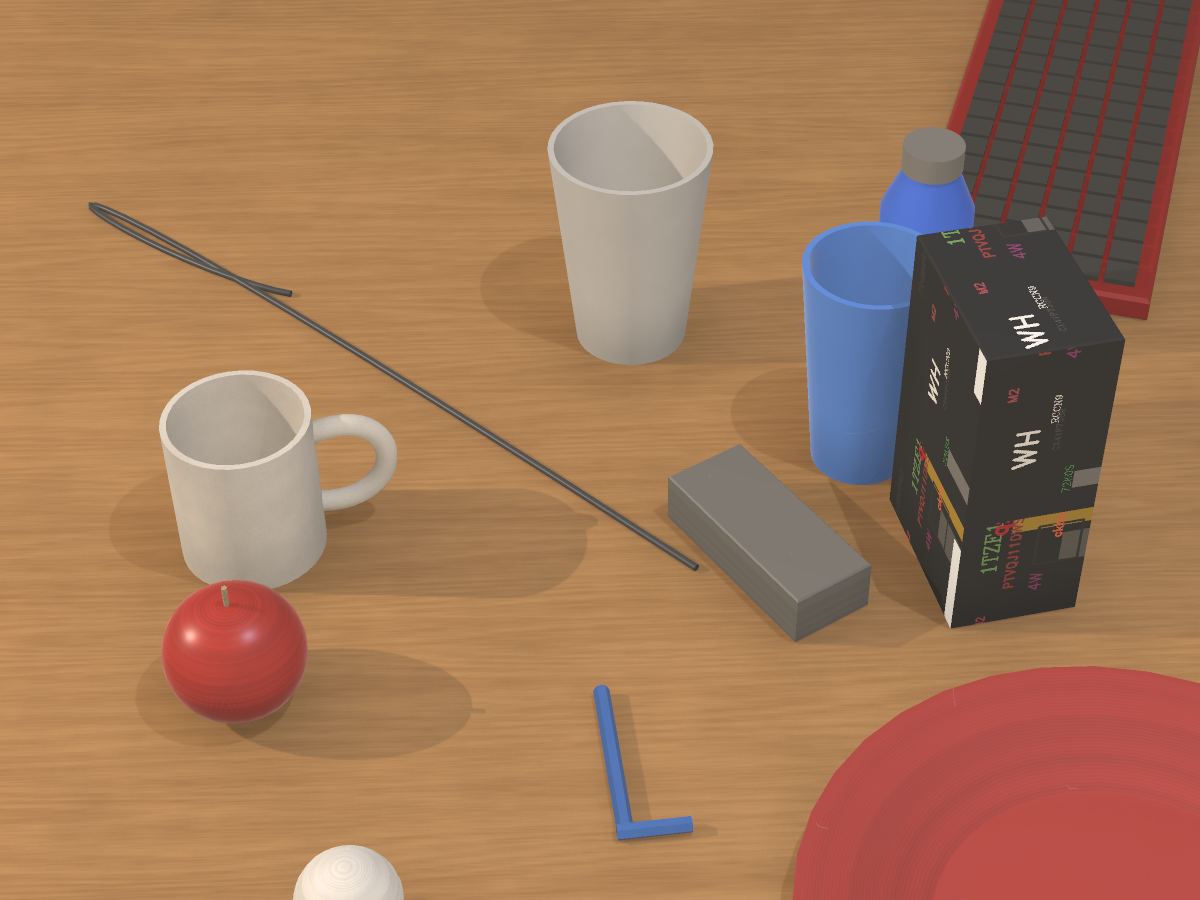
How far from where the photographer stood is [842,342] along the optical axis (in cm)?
99.9

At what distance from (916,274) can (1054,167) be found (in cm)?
30.9

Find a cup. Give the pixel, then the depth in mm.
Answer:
(856, 345), 997 mm

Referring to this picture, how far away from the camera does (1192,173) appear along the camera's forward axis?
49.30 inches

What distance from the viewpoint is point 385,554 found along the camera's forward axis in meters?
1.03

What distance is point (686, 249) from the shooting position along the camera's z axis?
3.576ft

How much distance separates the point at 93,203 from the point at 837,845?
0.60 m

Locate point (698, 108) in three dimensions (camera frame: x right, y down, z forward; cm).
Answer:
(5.8, -20.2, 130.8)

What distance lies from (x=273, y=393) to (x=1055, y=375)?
1.161ft

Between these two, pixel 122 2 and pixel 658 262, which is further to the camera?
pixel 122 2

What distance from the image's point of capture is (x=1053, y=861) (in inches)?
35.05

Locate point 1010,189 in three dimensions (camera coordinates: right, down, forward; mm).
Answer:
(226, -143, 1219)

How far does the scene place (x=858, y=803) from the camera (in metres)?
0.90

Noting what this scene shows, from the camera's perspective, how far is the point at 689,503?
3.353ft

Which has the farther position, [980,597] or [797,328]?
[797,328]

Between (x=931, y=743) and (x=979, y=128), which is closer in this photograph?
(x=931, y=743)

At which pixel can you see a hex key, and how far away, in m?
[619, 781], 0.921 m

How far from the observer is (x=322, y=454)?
42.67 inches

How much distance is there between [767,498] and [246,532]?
9.33 inches
